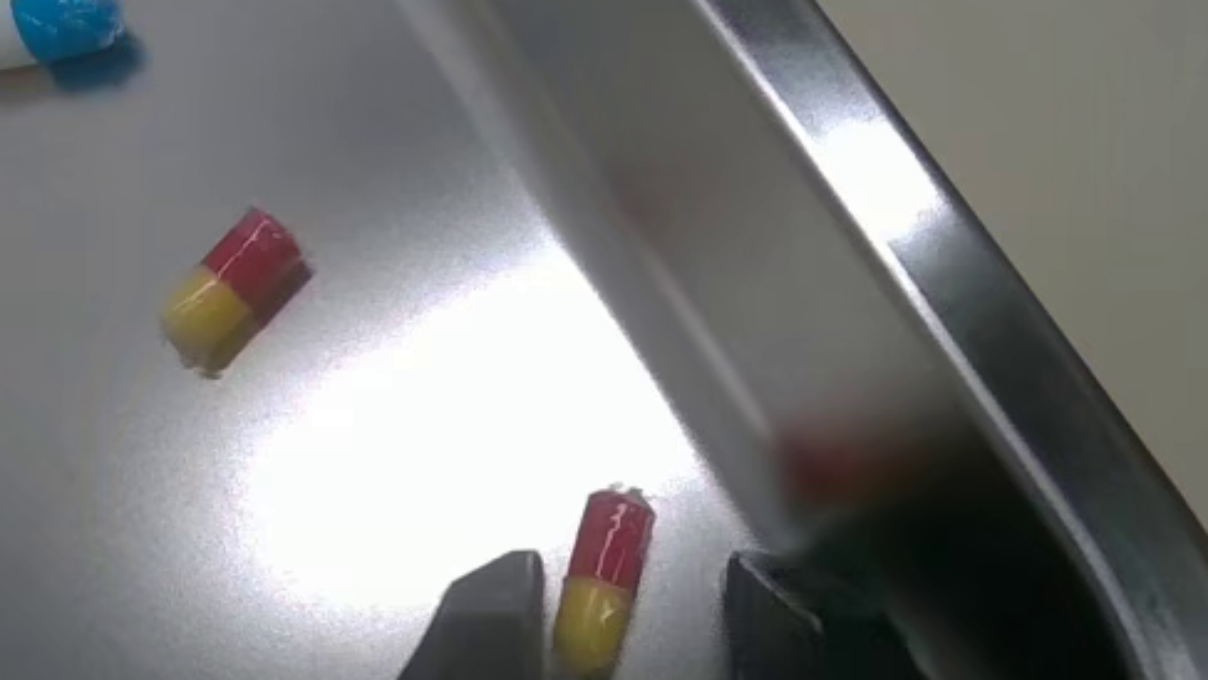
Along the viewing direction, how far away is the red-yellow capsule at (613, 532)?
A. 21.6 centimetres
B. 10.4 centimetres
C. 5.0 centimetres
B. 10.4 centimetres

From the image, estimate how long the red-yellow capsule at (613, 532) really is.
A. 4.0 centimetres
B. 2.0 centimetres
B. 2.0 centimetres

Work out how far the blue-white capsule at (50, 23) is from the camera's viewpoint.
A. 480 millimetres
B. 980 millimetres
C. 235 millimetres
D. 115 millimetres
D. 115 millimetres

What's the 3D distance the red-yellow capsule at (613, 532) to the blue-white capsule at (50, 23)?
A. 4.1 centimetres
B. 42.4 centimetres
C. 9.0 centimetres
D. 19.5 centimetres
C. 9.0 centimetres

